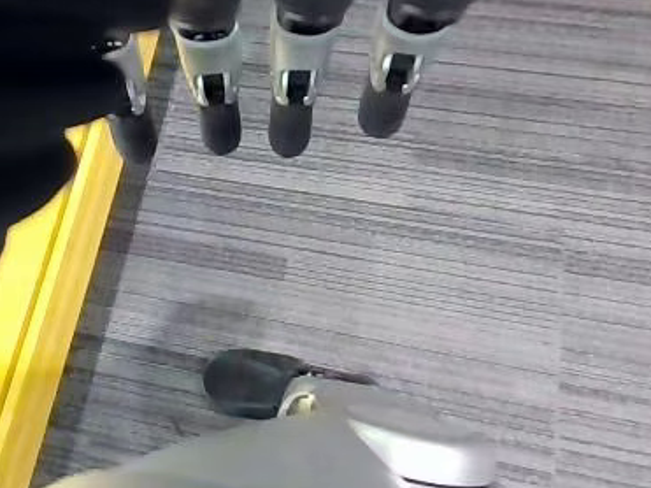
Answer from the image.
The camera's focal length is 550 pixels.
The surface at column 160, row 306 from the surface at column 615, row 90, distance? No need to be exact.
57 centimetres
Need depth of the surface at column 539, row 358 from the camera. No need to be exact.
61 centimetres
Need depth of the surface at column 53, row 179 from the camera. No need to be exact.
7 centimetres
